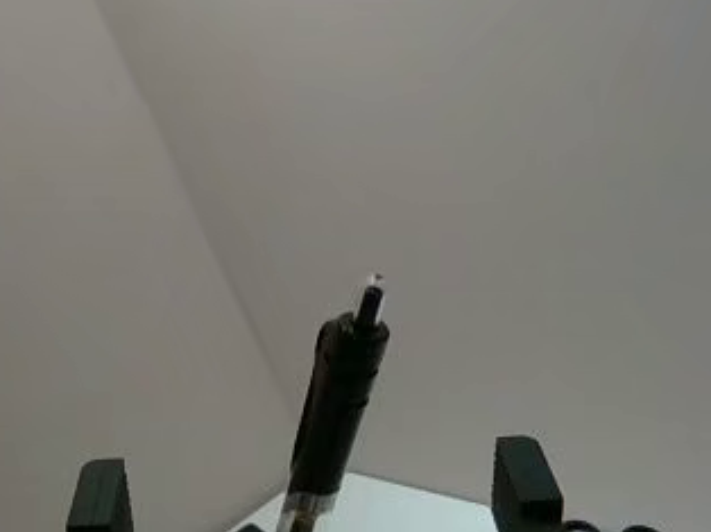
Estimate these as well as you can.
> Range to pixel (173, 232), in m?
Approximately 1.01 metres.
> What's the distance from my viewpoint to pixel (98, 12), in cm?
Approximately 97 centimetres.
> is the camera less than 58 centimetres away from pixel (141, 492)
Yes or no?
No.
